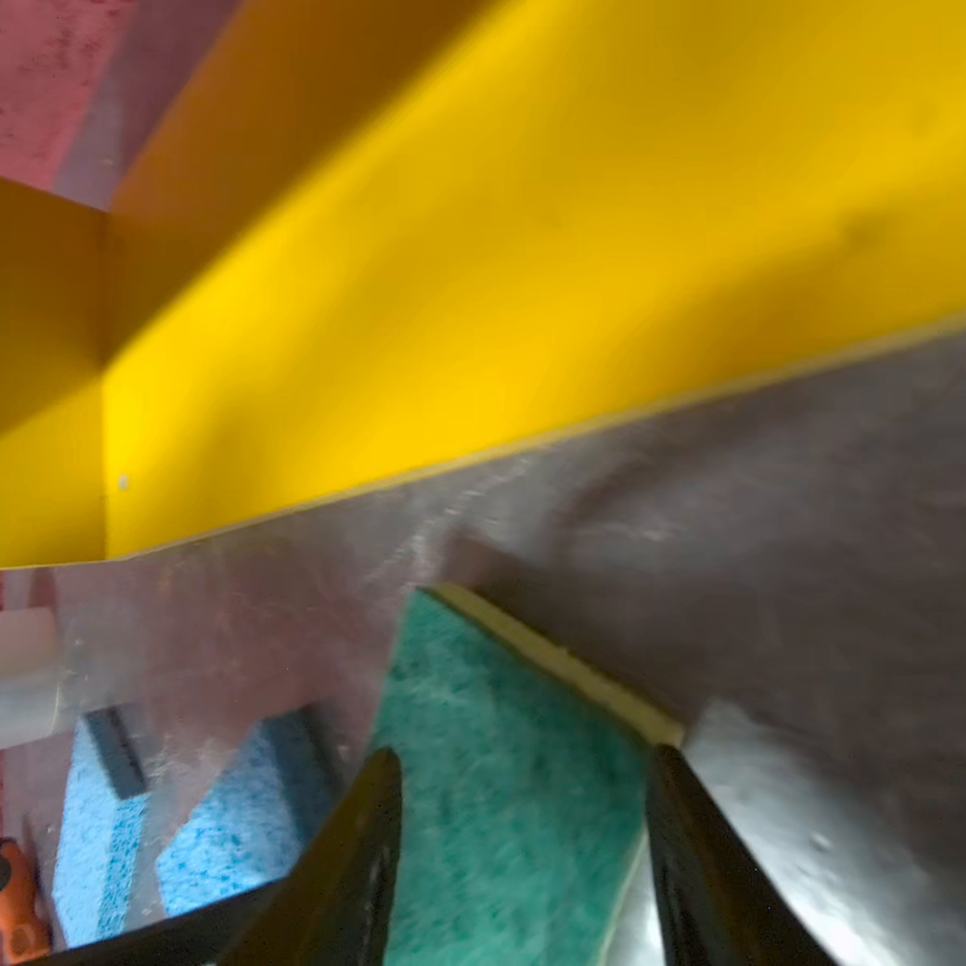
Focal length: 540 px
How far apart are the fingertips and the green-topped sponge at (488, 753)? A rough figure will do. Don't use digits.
One inch.
